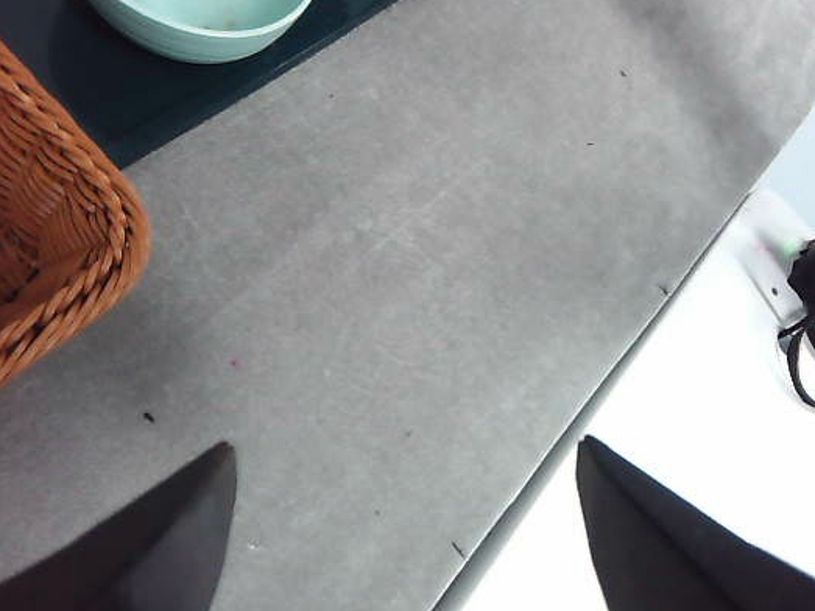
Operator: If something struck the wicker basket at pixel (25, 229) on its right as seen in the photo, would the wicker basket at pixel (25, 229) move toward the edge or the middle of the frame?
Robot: the edge
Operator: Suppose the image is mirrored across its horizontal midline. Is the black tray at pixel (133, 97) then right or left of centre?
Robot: left
